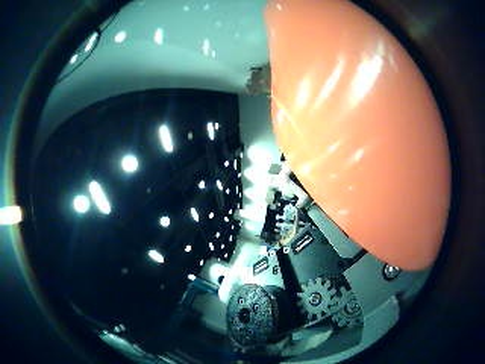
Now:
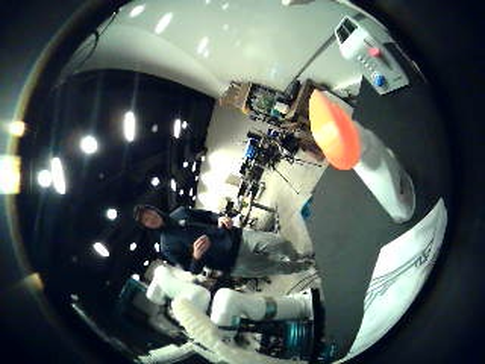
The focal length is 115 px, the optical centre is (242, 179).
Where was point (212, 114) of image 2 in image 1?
[240, 110]
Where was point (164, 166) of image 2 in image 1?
[206, 169]
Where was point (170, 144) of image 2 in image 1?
[208, 148]
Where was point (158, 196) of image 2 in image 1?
[206, 198]
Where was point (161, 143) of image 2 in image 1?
[199, 148]
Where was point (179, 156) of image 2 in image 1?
[219, 157]
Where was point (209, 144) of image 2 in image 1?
[245, 140]
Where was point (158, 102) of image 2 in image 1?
[185, 111]
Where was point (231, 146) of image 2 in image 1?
[266, 136]
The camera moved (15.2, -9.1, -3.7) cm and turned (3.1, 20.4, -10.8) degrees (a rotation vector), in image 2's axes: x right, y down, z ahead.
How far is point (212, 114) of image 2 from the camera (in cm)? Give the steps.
Match in image 1: (240, 110)
Lens distortion: too large to triangulate
Estimated depth ≈ 558.7 cm
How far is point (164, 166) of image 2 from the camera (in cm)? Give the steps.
Match in image 1: (206, 169)
Lens distortion: too large to triangulate
Estimated depth ≈ 392.7 cm
